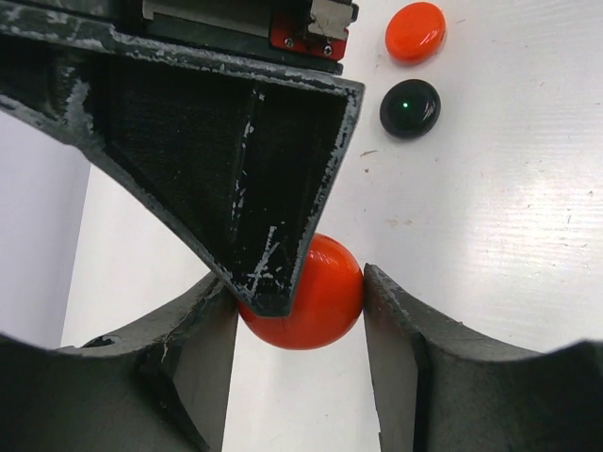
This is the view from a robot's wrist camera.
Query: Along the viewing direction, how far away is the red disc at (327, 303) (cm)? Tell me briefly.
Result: Depth: 13.0 cm.
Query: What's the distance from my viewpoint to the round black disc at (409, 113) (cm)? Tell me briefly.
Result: That's 29.3 cm.
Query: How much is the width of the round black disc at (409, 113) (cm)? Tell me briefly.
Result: I'd estimate 4.7 cm.
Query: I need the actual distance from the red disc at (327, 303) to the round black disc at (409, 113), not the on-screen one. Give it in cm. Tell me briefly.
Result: The distance is about 21.5 cm.
